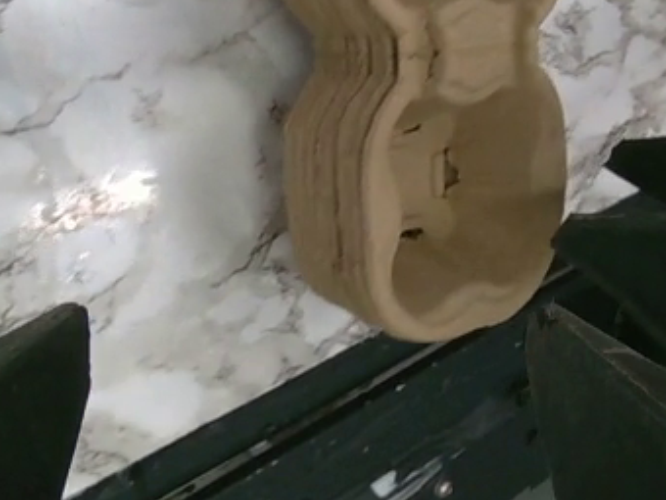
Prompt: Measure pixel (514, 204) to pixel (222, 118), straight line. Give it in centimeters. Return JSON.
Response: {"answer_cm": 12.7}

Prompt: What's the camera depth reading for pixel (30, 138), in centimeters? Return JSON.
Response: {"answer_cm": 27.6}

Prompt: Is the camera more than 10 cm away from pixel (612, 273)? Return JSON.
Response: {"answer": true}

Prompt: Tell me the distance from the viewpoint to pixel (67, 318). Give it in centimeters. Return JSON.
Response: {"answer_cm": 13.9}

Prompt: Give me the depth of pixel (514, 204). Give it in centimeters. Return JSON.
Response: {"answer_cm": 32.1}

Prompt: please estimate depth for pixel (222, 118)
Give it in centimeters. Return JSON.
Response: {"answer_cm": 31.9}

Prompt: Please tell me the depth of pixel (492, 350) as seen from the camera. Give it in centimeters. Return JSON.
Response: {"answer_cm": 45.3}

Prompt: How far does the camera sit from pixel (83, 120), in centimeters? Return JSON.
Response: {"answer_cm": 28.6}

